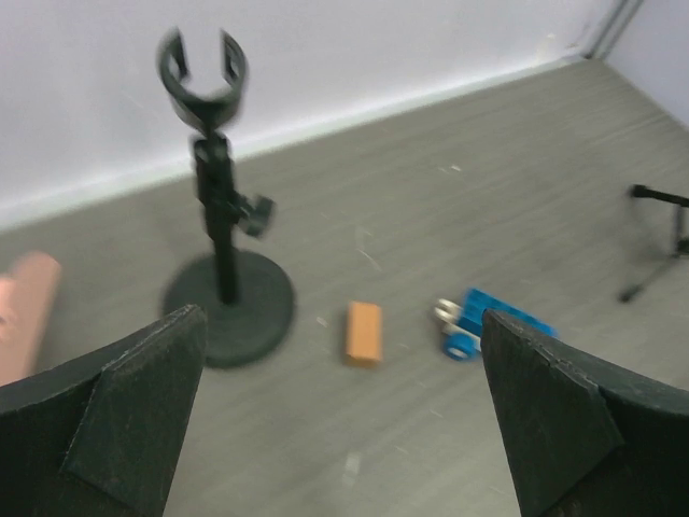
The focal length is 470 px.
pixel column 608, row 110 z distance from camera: 671 millimeters
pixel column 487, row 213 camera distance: 517 millimeters
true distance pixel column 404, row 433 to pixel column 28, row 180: 407 millimeters
